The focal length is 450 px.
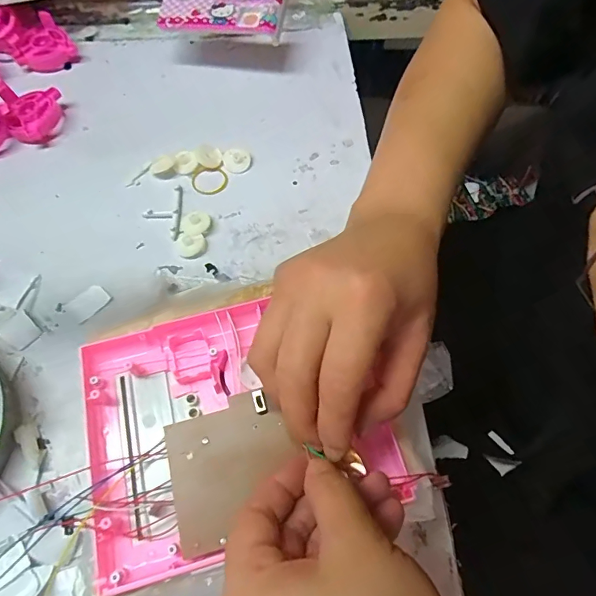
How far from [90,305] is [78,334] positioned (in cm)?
2.3

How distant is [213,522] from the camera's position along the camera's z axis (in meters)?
0.231

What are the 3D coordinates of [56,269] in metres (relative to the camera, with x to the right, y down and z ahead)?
(-0.182, -0.021, 0.337)

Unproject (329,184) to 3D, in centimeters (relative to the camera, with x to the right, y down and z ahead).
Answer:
(2.6, -9.5, 37.6)

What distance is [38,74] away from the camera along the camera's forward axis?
1.413 feet

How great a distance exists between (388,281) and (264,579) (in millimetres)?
126

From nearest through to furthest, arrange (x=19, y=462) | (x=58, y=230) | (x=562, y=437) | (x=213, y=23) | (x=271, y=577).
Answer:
(x=271, y=577) → (x=19, y=462) → (x=562, y=437) → (x=58, y=230) → (x=213, y=23)

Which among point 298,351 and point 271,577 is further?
point 298,351

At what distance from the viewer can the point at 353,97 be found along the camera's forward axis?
1.372ft

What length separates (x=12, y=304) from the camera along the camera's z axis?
12.81 inches

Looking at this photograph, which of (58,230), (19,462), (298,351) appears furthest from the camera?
(58,230)

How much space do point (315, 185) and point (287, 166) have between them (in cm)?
3.0

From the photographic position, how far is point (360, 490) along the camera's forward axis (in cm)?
21.2

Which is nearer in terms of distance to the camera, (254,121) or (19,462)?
(19,462)

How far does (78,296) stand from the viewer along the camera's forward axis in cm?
32.8

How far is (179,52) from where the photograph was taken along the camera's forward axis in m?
0.453

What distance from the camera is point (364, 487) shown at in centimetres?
21.3

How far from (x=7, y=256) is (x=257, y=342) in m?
0.240

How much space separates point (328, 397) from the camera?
201mm

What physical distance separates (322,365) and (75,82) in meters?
0.397

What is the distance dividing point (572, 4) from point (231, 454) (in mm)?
308

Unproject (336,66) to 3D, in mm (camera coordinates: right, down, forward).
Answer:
(37, -225, 434)

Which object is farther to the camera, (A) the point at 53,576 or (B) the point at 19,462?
(B) the point at 19,462
